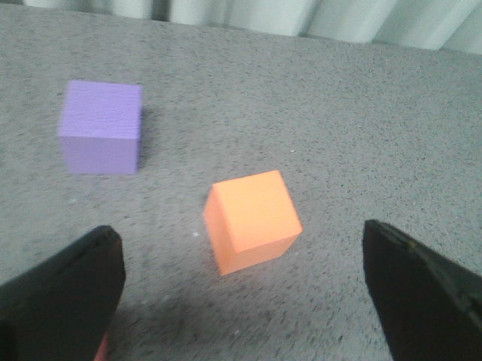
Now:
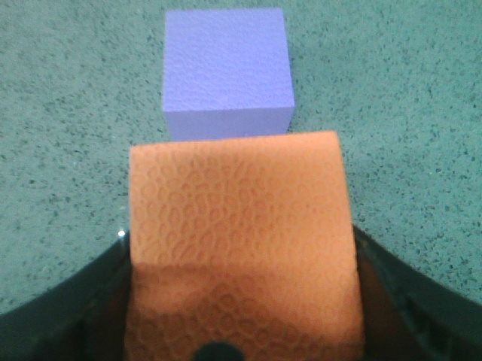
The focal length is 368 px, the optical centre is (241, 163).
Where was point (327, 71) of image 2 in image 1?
[177, 125]
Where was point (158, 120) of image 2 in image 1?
[57, 146]
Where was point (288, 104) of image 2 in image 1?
[133, 137]
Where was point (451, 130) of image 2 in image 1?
[245, 165]
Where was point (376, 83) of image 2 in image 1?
[206, 135]
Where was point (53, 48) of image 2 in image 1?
out of view
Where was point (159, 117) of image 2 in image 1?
[58, 144]
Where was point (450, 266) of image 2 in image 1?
hidden
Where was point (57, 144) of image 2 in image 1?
out of view
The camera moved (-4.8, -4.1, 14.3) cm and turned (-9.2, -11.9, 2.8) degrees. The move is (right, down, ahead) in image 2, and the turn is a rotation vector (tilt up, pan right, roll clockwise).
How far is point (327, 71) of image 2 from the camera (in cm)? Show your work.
Match in image 1: (177, 125)
Lens distortion: small
With the camera's turn undone = (177, 125) rotated by (9.2, 11.9, -2.8) degrees = (250, 66)
Parallax in x = 250 - 327 = -77 px
Pixels from centre = 250 - 241 = 9 px
Depth = (focal length * move right - pixels from centre * move ahead) / parallax = (368 * (-4.8) - 9 * 14.3) / (-77) = (-1766.4 - 128.7) / (-77) = -1895.1 / (-77) = 24.6 cm
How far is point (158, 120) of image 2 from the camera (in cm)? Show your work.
Match in image 1: (57, 146)
Lens distortion: small
With the camera's turn undone = (57, 146) rotated by (9.2, 11.9, -2.8) degrees = (141, 96)
Parallax in y = 96 - 120 = -24 px
Pixels from centre = 96 - 163 = -67 px
Depth = (focal length * move down - pixels from centre * move ahead) / parallax = (368 * (-4.1) - (-67) * 14.3) / (-24) = (-1508.8 - (-958.1)) / (-24) = -550.7 / (-24) = 22.9 cm
